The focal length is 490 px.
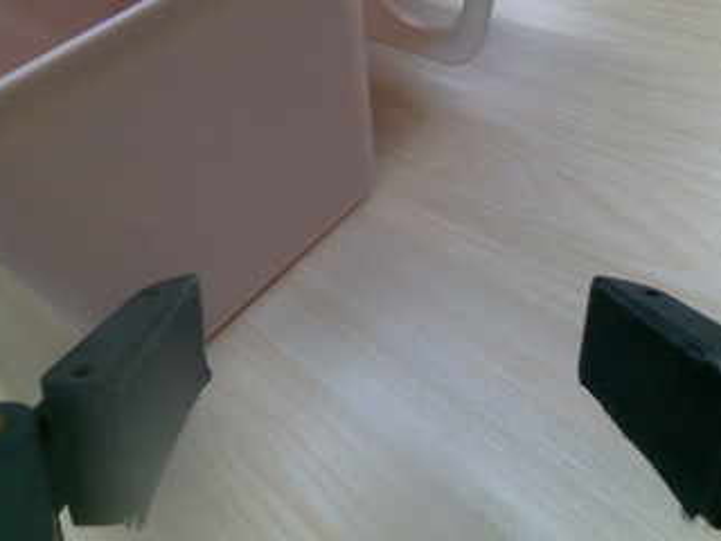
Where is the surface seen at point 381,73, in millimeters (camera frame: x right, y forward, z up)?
(14, 316, 127)

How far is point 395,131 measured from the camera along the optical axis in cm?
28.2

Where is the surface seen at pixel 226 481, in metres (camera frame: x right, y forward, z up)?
(-0.051, 0.183, -0.079)

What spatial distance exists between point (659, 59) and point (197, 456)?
32.4 centimetres

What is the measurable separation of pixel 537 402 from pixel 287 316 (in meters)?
0.11

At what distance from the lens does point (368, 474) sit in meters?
0.18

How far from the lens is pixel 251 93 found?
0.17 meters

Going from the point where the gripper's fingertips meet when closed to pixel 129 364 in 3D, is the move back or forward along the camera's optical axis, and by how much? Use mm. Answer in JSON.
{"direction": "back", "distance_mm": 43}

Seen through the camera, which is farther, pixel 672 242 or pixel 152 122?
pixel 672 242

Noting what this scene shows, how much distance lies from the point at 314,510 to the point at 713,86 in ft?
0.97

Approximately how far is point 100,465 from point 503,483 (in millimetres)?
143

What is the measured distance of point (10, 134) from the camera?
0.12m

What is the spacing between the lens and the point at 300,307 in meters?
0.22

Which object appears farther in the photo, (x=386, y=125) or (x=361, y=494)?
(x=386, y=125)

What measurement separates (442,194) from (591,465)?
0.14m

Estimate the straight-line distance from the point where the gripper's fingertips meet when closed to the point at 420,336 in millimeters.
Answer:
98

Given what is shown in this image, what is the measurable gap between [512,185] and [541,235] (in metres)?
0.03

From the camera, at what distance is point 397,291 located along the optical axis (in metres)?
0.22

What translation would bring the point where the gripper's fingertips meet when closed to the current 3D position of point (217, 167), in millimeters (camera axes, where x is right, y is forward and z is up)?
(-57, 62, 43)

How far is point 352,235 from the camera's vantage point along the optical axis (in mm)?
242

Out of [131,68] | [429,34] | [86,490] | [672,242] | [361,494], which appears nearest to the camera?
[86,490]

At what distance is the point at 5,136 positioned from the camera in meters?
0.12

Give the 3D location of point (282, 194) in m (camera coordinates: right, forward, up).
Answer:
(-0.033, 0.206, 0.032)

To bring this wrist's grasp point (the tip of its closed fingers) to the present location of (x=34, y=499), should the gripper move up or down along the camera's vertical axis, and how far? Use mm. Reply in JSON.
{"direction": "down", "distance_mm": 18}

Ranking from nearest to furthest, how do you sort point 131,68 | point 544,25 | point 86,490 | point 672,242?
point 86,490, point 131,68, point 672,242, point 544,25

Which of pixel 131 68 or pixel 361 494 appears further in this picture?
pixel 361 494

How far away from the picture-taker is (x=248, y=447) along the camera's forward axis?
18.9cm
